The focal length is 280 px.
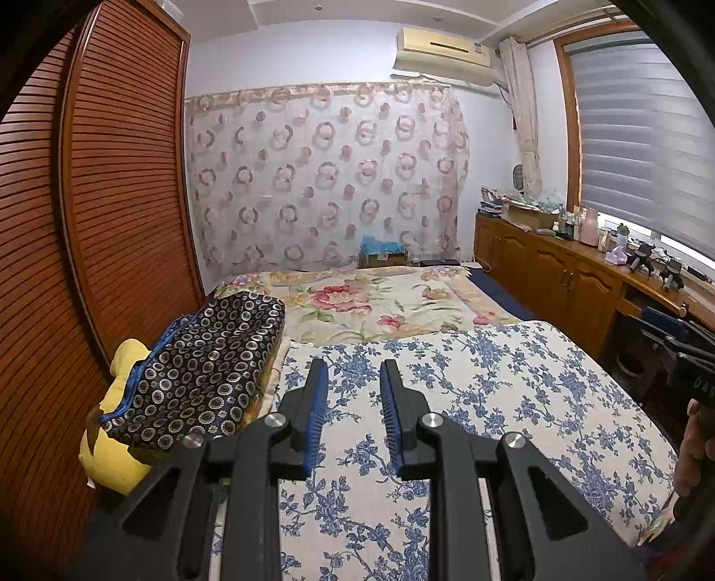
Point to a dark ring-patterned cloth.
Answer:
(201, 371)

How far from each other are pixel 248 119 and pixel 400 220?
1.47 m

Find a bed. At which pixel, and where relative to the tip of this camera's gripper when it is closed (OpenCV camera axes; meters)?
(513, 384), offset (0.243, 0.097, 0.222)

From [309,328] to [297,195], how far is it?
1.31 m

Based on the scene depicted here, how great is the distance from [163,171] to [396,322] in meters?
1.14

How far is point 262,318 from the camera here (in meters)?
0.41

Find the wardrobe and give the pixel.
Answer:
[116,178]

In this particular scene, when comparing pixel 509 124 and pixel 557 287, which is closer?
pixel 557 287

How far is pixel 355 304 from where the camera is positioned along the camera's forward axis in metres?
1.21

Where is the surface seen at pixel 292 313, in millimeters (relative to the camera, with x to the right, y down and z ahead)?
(-266, 68, 1157)

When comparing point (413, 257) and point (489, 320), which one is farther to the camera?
point (413, 257)

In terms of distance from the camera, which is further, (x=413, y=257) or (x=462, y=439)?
(x=413, y=257)

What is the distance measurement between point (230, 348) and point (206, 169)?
2039 millimetres

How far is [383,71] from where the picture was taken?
161.4 centimetres

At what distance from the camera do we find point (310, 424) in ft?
0.26

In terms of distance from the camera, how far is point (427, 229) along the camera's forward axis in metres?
2.18

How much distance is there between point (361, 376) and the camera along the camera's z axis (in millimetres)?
385

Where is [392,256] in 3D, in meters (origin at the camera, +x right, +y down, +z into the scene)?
(0.285, -0.301, 2.020)

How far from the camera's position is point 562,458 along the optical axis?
0.22 metres

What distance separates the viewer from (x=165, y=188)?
86.6 centimetres
